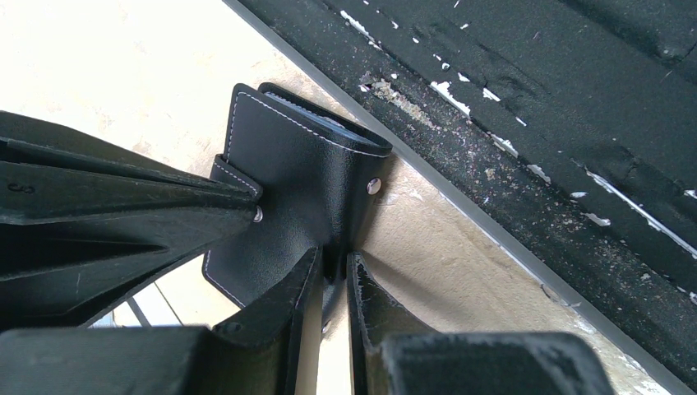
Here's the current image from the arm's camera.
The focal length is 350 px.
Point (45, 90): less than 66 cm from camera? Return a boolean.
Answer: true
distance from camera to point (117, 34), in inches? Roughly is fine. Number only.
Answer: 9
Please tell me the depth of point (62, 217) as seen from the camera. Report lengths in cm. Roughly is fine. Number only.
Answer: 9
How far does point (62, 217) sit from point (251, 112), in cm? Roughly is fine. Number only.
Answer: 8
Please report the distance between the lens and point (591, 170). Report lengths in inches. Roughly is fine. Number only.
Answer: 4
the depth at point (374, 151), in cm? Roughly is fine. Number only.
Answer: 12
